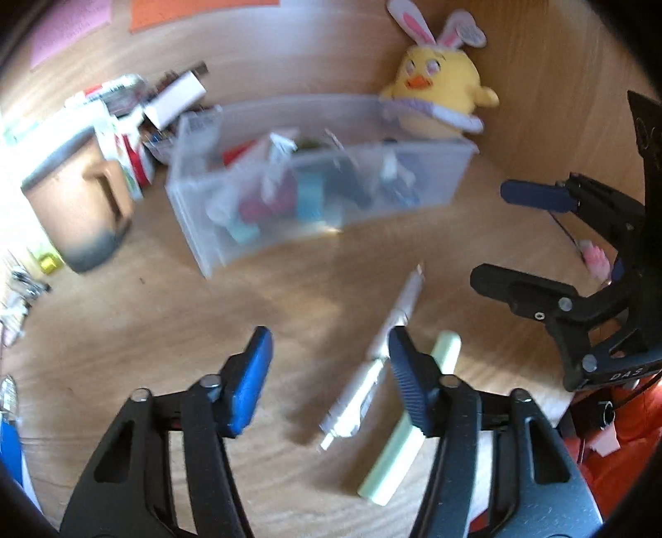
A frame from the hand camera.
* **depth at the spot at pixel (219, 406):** 64mm.
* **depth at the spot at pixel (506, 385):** 130mm.
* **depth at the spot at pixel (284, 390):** 128mm.
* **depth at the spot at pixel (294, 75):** 306mm.
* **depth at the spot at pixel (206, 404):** 60mm.
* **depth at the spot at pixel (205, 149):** 239mm.
